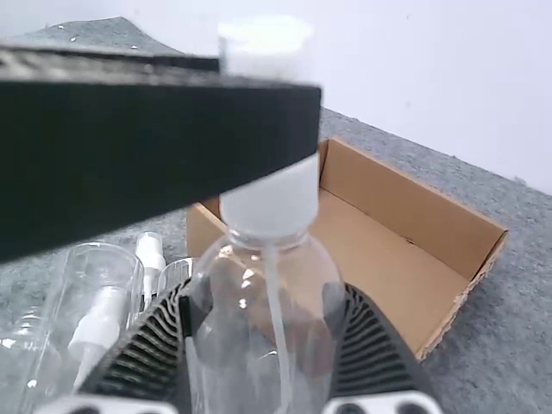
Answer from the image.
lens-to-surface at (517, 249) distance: 32.3 cm
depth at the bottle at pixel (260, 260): 9.8 cm
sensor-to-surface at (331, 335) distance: 10.2 cm
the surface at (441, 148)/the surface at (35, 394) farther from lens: the surface at (441, 148)
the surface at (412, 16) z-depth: 39.8 cm
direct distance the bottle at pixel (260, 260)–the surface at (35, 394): 17.3 cm
